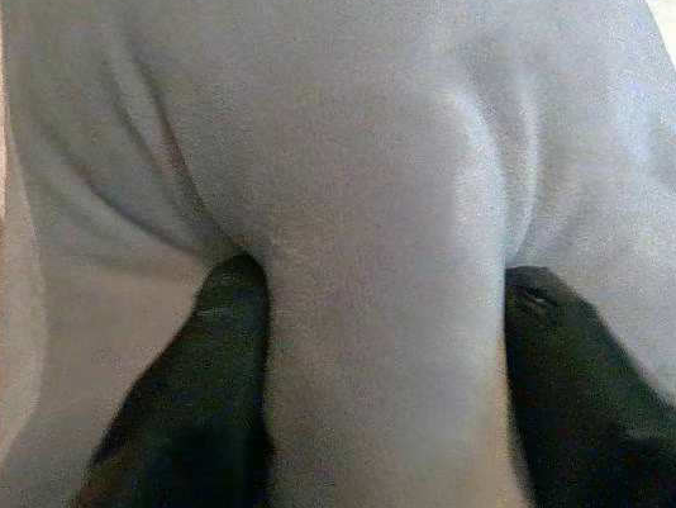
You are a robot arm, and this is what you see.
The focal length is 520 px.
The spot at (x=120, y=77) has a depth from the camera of 93 millimeters.
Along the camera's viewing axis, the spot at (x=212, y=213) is 93 millimeters out.
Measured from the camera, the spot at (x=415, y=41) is 82 millimeters away.
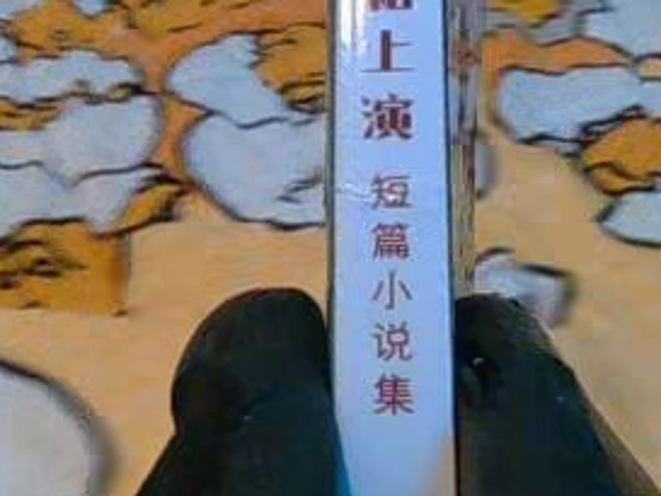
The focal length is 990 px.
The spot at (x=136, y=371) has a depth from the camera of 381 millimeters.
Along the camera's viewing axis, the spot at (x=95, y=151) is 581 millimeters out.
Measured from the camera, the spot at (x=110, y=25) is 752 millimeters away.
